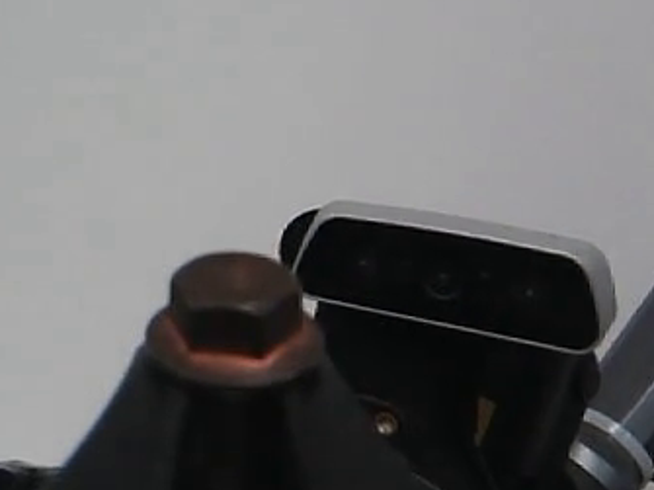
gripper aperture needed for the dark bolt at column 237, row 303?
I'd estimate 1.3 centimetres.

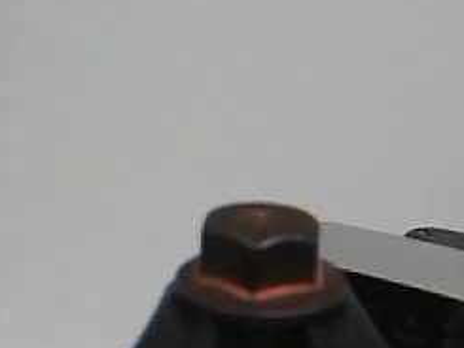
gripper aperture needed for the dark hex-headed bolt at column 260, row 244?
I'd estimate 1.3 centimetres.

